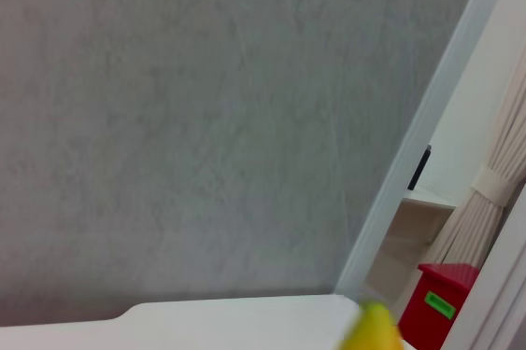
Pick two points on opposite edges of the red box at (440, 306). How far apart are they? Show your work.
Physical size ≈ 14.1 cm
Opposite edges: (413, 293), (456, 315)
Apparent size = sqrt((456 - 413)^2 + (315 - 293)^2) = 48 px
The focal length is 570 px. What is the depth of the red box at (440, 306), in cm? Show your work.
Depth = focal length * physical size / apparent size = 570 * 14.1 / 48 = 167.4 cm
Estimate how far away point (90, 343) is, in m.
0.514
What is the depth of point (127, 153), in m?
0.527
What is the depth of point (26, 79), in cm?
44.3
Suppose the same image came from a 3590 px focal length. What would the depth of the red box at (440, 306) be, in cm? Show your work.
Depth = focal length * physical size / apparent size = 3590 * 14.1 / 48 = 1054.6 cm
